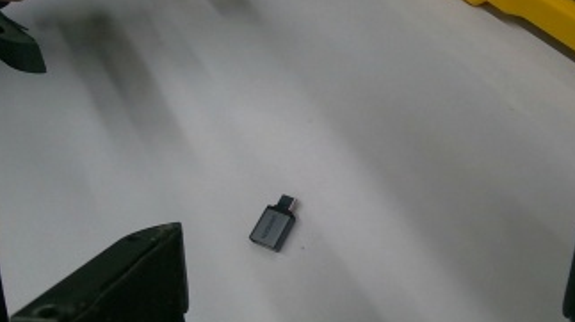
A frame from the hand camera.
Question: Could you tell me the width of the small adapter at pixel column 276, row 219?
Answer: 1.5 centimeters

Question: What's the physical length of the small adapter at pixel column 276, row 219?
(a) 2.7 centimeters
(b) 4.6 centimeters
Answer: a

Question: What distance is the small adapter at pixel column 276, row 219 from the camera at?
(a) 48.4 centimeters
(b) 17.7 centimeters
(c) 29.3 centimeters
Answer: b

